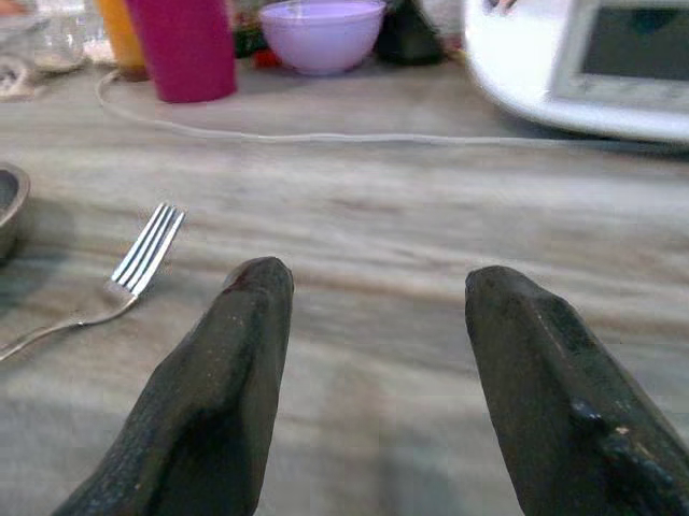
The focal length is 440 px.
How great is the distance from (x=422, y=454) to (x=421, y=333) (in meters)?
0.049

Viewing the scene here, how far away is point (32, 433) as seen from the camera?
145 mm

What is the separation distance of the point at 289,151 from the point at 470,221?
14.4 cm

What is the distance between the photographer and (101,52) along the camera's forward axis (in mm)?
543

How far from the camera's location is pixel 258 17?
45.5 centimetres

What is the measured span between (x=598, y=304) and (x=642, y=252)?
5.0cm

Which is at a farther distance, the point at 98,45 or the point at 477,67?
the point at 98,45

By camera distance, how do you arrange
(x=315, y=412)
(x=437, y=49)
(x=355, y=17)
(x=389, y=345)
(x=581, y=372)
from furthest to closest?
(x=437, y=49)
(x=355, y=17)
(x=389, y=345)
(x=315, y=412)
(x=581, y=372)

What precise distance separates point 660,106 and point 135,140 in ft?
1.183

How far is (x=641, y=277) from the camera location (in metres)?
0.191

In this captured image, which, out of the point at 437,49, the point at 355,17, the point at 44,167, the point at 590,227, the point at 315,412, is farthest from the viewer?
the point at 437,49

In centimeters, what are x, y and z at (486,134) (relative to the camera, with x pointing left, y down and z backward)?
(-10.6, -8.5, -31.8)

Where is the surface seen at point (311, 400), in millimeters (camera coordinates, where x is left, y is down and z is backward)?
(10, 51, -150)

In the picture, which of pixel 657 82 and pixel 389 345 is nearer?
pixel 389 345

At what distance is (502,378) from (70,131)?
1.290 feet

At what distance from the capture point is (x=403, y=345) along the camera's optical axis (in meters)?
0.167

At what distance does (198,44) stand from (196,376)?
1.303 feet

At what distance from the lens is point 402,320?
177 mm

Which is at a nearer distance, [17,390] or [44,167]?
[17,390]

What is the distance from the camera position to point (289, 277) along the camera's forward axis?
0.104 meters

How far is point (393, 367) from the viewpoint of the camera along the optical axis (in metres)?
0.159

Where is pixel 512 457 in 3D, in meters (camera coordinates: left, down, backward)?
(-0.030, 0.036, -0.076)

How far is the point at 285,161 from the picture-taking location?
29.6cm
